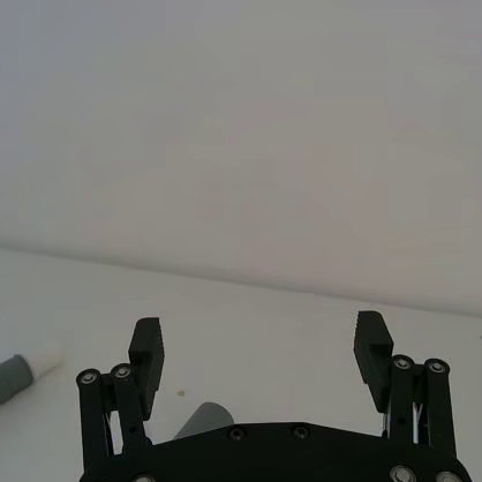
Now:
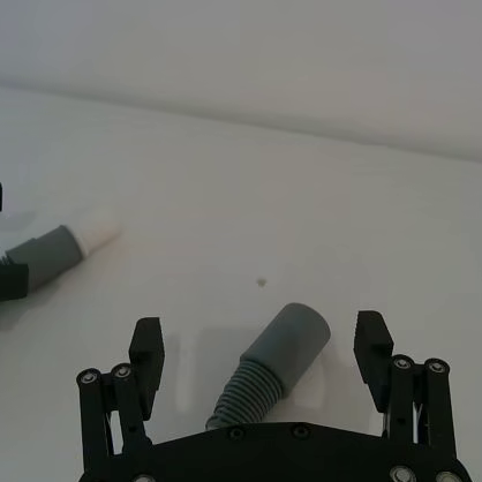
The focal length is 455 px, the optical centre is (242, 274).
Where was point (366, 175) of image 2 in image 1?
[258, 312]
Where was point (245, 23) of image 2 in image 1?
[164, 202]
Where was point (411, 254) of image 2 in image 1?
[292, 369]
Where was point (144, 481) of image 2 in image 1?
on the gripper
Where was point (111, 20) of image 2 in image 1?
[57, 194]
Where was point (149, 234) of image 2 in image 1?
[88, 361]
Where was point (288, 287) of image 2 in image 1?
[202, 398]
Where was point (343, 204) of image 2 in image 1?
[241, 334]
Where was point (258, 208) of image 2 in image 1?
[177, 338]
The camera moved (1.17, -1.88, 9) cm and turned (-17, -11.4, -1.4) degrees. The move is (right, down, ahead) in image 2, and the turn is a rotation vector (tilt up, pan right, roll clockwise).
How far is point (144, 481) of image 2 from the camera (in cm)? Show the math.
In image 1: it moves with the camera, so can't triangulate
Depth by eye ≈ 10.5 cm
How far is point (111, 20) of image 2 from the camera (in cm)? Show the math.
In image 1: (57, 194)
Lens distortion: small
Without the rotation = (57, 194) rotated by (17, 11.4, 1.4) degrees = (147, 48)
Shift in x = 147 − 111 = 36 px
Pixels from centre = 147 − 242 = -95 px
Depth = (focal length × move right − pixels from centre × move ahead) ÷ shift = (455 × 1.17 − (-95) × 9) ÷ 36 = (532.35 − (-855)) ÷ 36 = 1387.35 ÷ 36 = 38.5 cm
